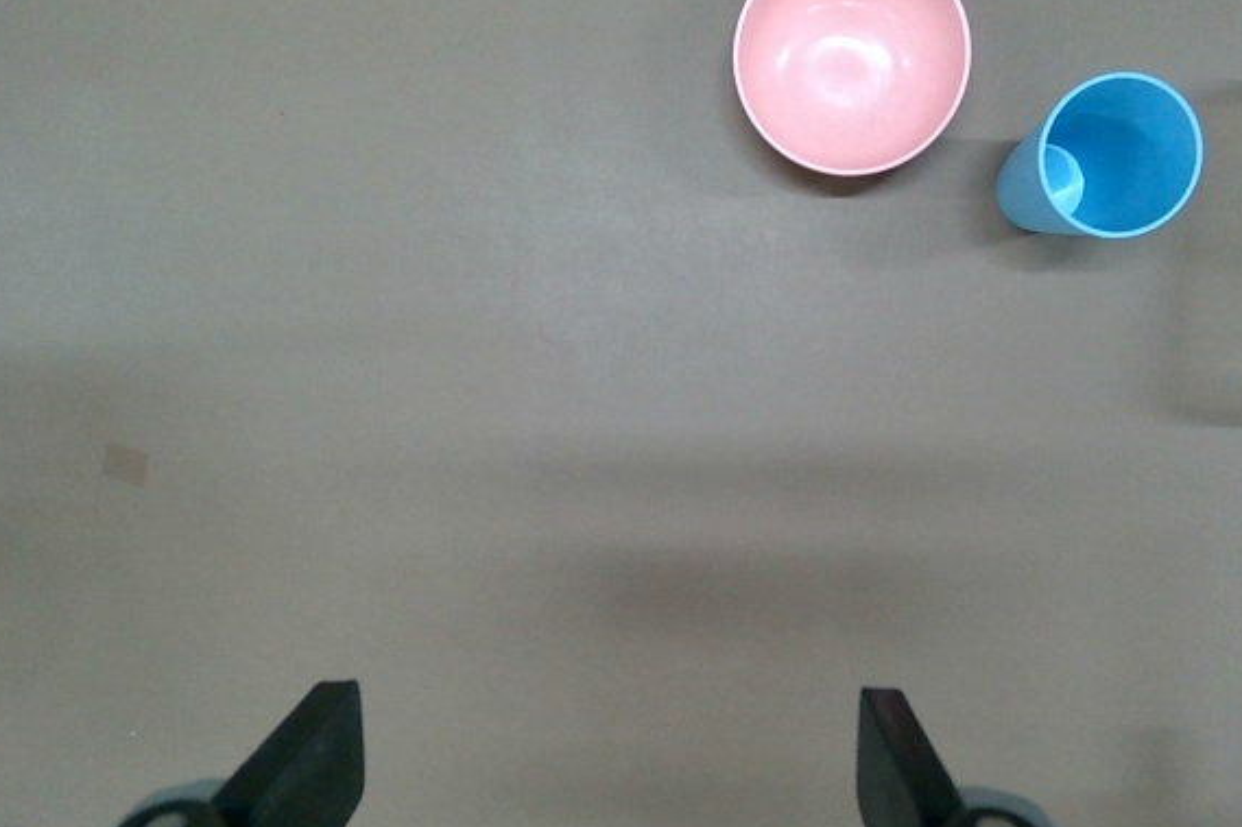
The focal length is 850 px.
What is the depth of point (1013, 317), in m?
0.547
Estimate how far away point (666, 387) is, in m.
0.559
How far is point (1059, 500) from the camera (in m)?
0.556
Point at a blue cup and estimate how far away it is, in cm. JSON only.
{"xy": [1112, 164], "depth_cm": 50.5}
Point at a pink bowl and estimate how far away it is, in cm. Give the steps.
Pixel: (854, 25)
Opposite edges: (734, 54), (970, 54)
Size in pixels = 970 - 734 = 236 px
Real size ≈ 13.8 cm
Depth = focal length * real size / size in pixels = 850 * 13.8 / 236 = 49.7 cm
